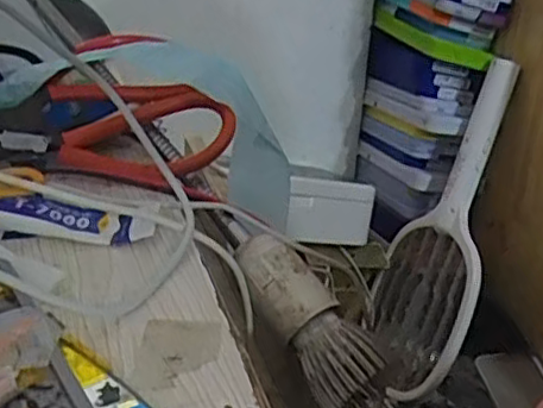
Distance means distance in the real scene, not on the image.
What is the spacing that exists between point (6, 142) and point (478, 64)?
2.317 ft

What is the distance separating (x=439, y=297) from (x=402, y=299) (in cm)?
6.6

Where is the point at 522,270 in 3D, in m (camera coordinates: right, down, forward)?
(0.312, 0.083, 0.919)

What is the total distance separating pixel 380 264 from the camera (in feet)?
3.20

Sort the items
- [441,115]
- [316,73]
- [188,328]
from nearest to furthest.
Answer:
[188,328]
[441,115]
[316,73]

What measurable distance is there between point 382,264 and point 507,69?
29.3 cm

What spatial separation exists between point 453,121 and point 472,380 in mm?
327

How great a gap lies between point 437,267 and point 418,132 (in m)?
0.17

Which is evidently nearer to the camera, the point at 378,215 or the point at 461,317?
the point at 461,317

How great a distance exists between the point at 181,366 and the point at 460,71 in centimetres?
74.8

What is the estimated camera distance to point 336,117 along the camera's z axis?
106.0 centimetres

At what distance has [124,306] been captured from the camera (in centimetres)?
30.1

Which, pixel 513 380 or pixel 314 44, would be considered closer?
pixel 513 380

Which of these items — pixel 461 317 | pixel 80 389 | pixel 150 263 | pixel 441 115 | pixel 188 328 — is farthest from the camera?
pixel 441 115

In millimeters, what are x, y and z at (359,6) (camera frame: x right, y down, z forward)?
(122, -274, 1020)

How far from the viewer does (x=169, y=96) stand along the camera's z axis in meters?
0.44

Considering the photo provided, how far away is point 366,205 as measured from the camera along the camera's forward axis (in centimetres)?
94.8

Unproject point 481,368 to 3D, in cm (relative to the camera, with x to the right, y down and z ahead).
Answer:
(24.3, 18.9, 85.5)

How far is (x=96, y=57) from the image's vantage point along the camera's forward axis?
434mm

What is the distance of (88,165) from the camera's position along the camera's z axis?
15.30 inches

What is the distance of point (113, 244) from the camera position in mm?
345

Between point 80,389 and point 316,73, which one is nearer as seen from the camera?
point 80,389

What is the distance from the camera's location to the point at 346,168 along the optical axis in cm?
109.9
